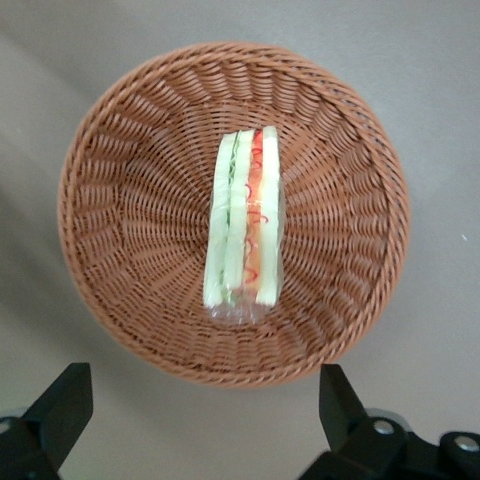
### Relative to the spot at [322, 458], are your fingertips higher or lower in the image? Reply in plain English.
In the image, the fingertips appear higher than the spot at [322, 458].

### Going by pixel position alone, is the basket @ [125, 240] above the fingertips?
Yes.

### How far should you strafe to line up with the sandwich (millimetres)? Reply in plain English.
Just about 18 mm right.

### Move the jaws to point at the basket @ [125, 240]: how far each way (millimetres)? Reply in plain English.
Just 97 mm left and 20 mm up.

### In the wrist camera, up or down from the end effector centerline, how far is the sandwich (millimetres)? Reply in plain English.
44 mm up in the wrist view.

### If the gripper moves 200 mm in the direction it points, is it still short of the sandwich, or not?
no

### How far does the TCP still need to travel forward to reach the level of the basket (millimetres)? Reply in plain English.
224 mm along the approach axis.

